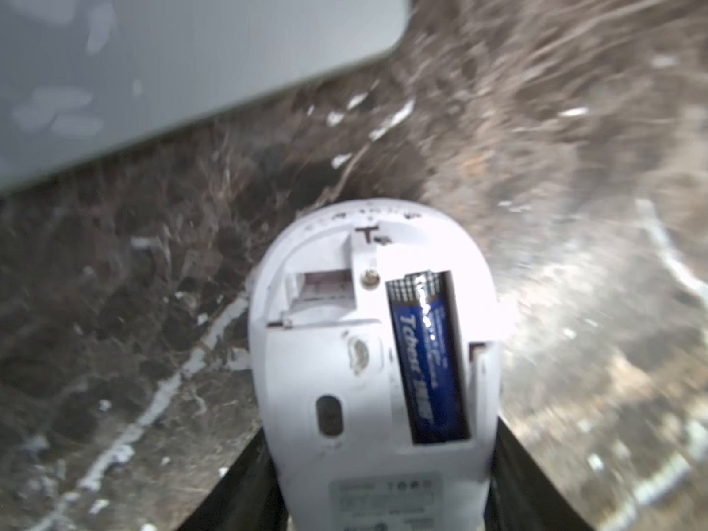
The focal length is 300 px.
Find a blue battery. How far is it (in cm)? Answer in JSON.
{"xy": [426, 363], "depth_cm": 6.7}
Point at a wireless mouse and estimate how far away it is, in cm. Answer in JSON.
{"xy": [362, 367], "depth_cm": 6.7}
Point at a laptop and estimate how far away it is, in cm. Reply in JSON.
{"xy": [151, 69], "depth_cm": 9.7}
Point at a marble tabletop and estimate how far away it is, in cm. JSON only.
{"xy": [611, 230], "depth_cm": 10.5}
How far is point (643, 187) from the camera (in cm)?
10.3
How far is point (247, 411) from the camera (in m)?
0.118
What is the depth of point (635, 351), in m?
0.111
